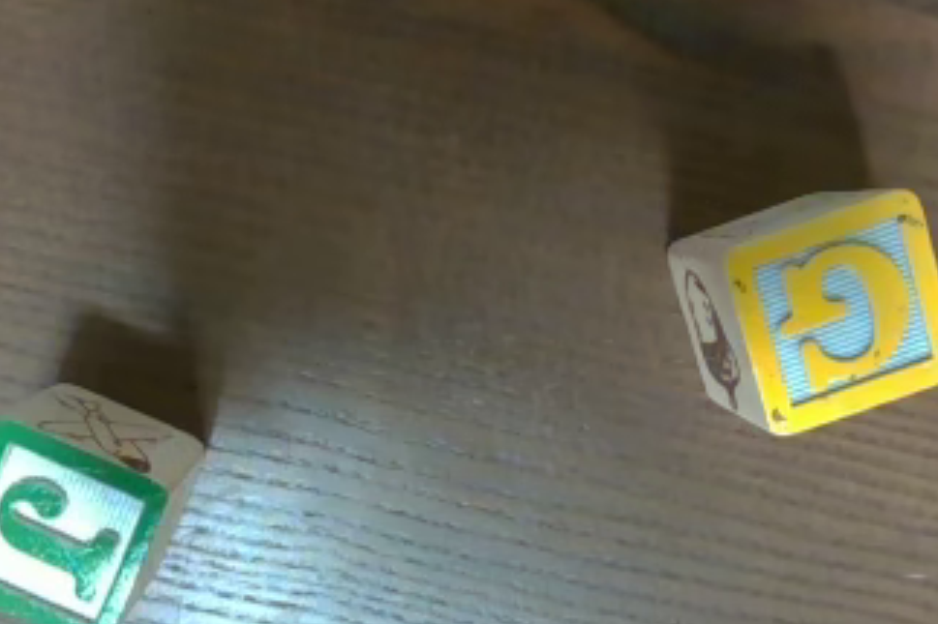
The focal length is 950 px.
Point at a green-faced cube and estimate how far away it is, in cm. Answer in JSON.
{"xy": [79, 480], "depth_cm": 14.4}
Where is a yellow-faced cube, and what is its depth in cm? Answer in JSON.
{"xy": [808, 280], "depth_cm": 13.8}
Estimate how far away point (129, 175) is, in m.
0.166
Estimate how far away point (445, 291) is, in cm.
16.9
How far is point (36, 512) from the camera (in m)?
0.145
